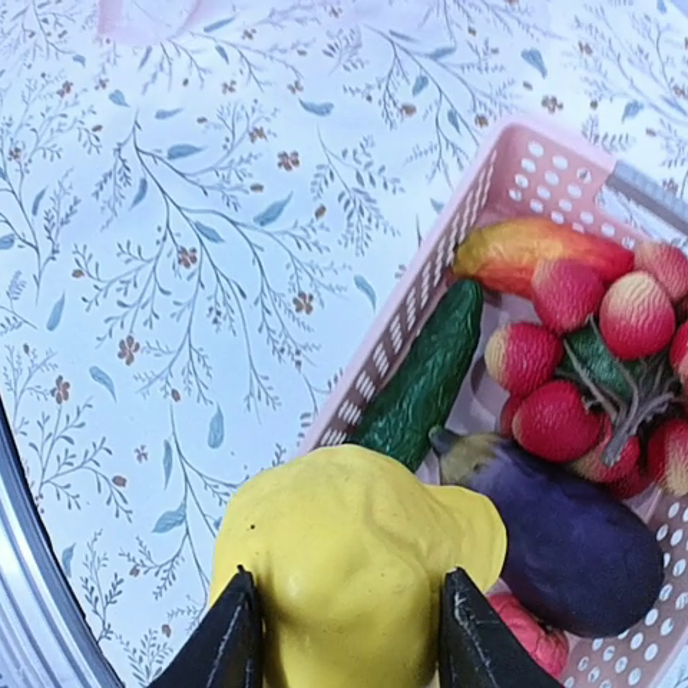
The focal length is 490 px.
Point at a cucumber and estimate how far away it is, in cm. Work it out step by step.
Position in the image: (416, 400)
Edges: (406, 358), (459, 389)
Size in pixels = √((459 - 406)² + (389 - 358)²) = 61 px
True size ≈ 3.2 cm
Depth = focal length × true size / size in pixels = 490 × 3.2 / 61 = 25.7 cm
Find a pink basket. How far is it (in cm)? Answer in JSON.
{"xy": [536, 168], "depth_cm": 24.3}
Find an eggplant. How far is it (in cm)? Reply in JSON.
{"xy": [585, 559], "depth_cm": 18.6}
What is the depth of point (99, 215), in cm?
33.0
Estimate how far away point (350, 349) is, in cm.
29.1
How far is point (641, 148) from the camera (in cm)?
30.0
